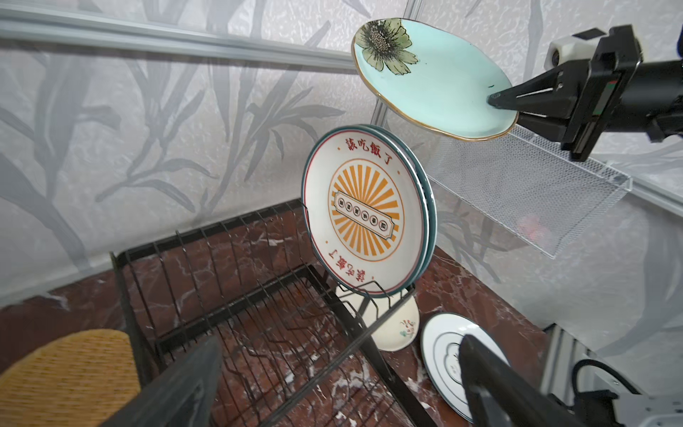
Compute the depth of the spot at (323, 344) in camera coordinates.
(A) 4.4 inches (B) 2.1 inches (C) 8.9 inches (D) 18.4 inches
(D)
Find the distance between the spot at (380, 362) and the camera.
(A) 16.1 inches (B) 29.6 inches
(A)
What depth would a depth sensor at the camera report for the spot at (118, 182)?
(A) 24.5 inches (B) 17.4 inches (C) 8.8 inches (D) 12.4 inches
(B)
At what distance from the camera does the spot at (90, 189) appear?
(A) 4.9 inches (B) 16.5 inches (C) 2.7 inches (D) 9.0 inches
(B)
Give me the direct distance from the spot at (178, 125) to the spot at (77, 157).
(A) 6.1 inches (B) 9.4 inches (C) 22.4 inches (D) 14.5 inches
(A)
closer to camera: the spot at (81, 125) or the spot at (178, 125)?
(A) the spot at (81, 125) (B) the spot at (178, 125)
(A)
